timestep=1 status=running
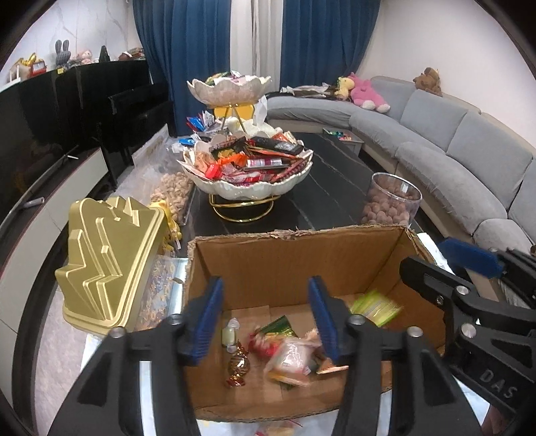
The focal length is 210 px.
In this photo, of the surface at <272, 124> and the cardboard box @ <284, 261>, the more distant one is the surface at <272, 124>.
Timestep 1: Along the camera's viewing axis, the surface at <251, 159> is 372 mm out.
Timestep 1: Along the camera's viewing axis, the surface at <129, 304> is 175 mm out.
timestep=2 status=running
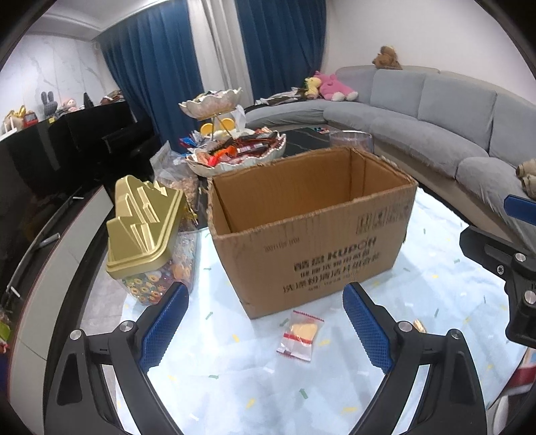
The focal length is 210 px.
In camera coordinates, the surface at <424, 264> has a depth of 262 mm.
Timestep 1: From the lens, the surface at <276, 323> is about 248 mm away.
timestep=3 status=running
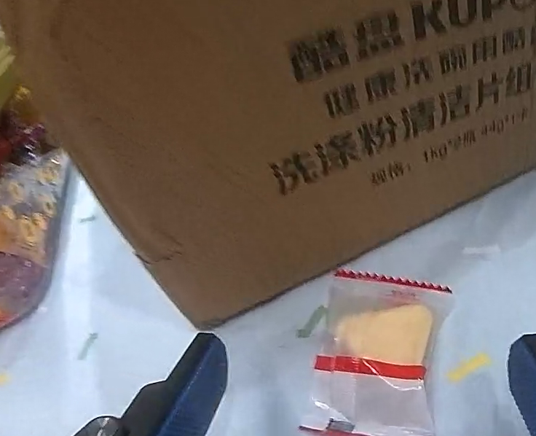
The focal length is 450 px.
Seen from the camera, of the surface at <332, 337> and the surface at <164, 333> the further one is the surface at <164, 333>.
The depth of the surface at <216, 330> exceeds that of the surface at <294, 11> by 67 mm.
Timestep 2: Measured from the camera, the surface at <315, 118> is 1732 mm away.
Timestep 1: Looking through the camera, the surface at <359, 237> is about 198 mm away.
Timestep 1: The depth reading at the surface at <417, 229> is 415 mm.
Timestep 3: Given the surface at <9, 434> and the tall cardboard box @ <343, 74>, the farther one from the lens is the surface at <9, 434>.
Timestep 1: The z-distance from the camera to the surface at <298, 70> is 1896 mm.
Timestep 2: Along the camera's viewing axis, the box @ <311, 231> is 183 mm out.
